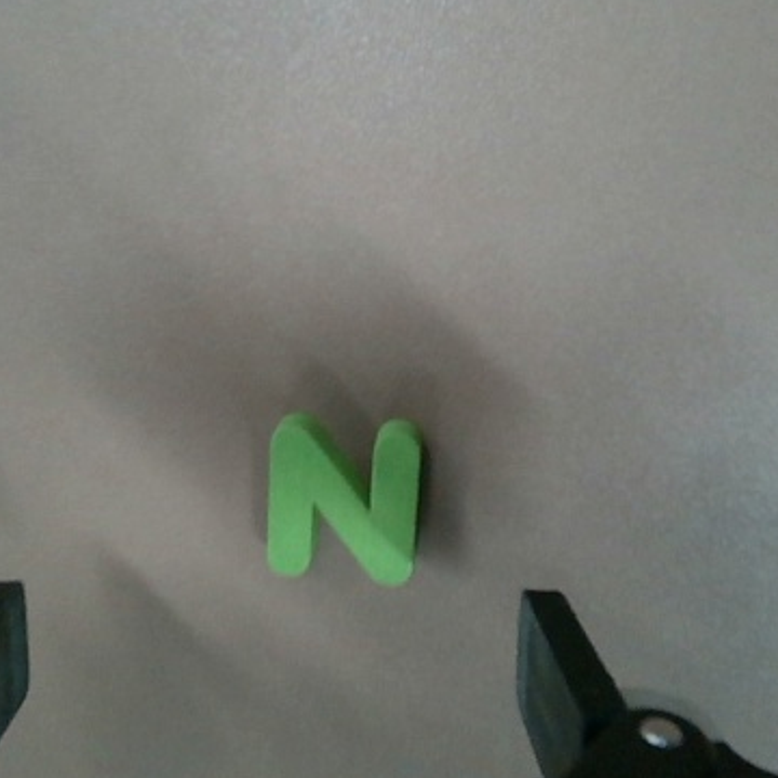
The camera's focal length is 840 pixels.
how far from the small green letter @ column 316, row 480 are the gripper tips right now From the fingertips, the distance to the small green letter @ column 316, row 480 comes to 0.030 metres.
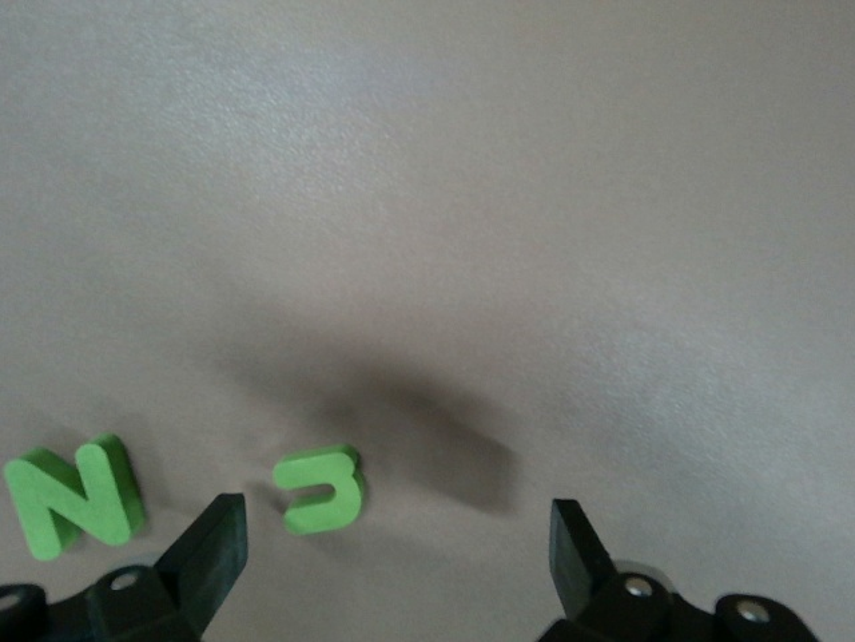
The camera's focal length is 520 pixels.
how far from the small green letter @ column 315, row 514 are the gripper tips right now From the fingertips, the distance to the small green letter @ column 315, row 514 comes to 0.027 metres.
